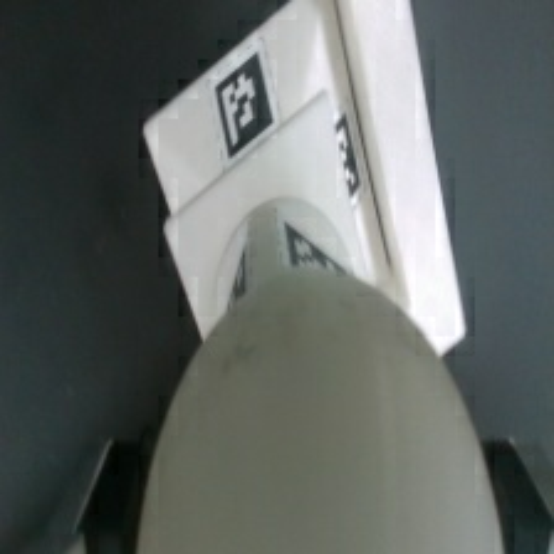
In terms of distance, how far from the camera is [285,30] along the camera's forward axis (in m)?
0.17

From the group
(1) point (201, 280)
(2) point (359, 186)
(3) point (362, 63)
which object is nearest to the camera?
(1) point (201, 280)

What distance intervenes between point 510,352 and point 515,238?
0.122 ft

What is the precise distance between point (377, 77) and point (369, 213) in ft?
0.13

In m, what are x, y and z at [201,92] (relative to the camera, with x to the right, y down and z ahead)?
(-0.036, -0.046, 0.178)

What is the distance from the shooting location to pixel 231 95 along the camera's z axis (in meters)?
0.18

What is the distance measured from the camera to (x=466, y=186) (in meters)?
0.20

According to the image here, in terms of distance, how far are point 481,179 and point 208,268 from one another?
141 millimetres

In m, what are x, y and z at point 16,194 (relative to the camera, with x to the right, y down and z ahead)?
(-0.124, -0.021, 0.184)

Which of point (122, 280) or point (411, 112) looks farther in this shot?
point (122, 280)

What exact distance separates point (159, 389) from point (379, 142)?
13.3 centimetres

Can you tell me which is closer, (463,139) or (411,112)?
(411,112)

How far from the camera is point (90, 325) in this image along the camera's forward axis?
19.9cm

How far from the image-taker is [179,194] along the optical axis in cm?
18.5

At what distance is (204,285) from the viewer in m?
0.14

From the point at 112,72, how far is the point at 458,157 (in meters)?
0.17

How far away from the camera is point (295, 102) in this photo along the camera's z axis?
0.18 metres

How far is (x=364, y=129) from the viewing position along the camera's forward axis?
172 mm

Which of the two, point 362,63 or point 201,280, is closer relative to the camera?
point 201,280

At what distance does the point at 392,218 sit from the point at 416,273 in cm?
1.9

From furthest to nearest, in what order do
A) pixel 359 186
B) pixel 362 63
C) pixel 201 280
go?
pixel 359 186 → pixel 362 63 → pixel 201 280

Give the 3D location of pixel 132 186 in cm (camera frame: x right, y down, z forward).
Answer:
(-7.1, -2.3, 18.6)

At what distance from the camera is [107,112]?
179 millimetres
